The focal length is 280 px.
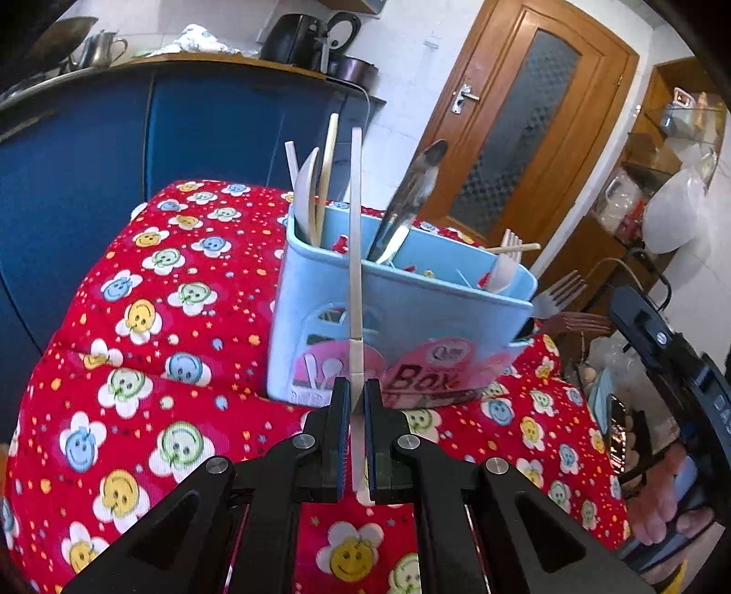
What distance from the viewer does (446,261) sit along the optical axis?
0.641ft

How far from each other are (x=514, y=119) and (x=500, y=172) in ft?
1.007

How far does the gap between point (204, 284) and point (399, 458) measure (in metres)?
0.213

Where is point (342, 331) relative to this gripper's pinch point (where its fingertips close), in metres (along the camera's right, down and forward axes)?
(-0.008, -0.026, 0.007)

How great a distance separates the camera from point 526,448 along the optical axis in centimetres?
19.8

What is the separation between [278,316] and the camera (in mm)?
139

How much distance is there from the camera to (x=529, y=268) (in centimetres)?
138.8

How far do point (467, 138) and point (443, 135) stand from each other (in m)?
0.122

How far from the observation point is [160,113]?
13.64 inches

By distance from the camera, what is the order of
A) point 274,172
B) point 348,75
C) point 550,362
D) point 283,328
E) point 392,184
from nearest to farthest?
point 283,328
point 550,362
point 274,172
point 348,75
point 392,184

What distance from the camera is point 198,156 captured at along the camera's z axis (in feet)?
1.723

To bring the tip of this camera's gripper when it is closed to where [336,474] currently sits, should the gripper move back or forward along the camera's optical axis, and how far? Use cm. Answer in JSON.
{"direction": "back", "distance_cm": 6.2}

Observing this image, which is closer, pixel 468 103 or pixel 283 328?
pixel 283 328

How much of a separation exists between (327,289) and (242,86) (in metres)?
0.710

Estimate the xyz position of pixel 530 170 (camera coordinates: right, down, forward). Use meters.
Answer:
(0.866, -0.722, 1.105)

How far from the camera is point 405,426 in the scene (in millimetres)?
89

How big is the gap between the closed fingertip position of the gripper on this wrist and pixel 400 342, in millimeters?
33

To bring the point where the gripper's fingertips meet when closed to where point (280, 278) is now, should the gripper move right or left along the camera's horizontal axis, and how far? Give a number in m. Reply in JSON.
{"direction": "left", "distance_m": 0.037}

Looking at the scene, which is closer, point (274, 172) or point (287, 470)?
point (287, 470)

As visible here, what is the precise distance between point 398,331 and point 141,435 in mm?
162

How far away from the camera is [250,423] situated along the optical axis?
153mm

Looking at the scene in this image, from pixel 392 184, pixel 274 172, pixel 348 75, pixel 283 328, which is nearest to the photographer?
pixel 283 328

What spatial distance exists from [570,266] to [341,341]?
1.367 meters

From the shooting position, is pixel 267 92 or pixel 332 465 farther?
pixel 267 92

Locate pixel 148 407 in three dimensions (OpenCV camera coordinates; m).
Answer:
(-0.130, 0.058, 0.132)

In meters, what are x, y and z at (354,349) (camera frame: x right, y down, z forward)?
(-0.002, 0.015, 0.114)

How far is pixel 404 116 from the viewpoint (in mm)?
1204
